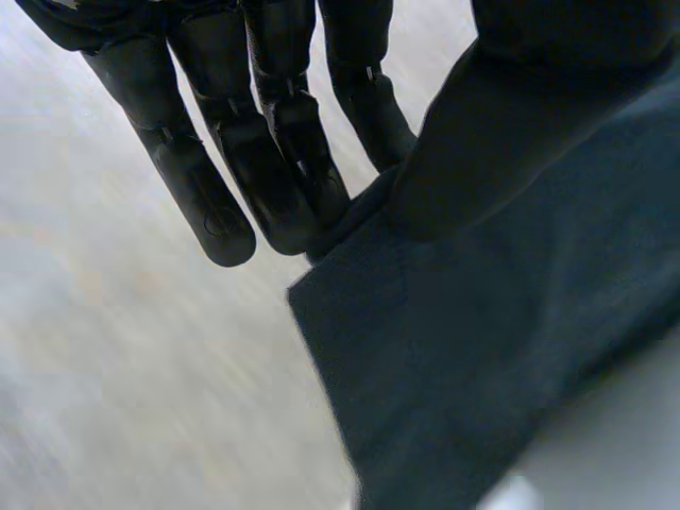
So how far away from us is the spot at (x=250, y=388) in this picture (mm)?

about 549 millimetres

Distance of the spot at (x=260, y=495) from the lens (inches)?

about 20.8 inches

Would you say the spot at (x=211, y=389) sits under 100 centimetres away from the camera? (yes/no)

yes

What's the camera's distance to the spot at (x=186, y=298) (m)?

about 0.555 metres

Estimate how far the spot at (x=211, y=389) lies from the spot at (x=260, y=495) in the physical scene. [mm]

about 148 millimetres

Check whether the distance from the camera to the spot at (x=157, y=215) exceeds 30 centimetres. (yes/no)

yes

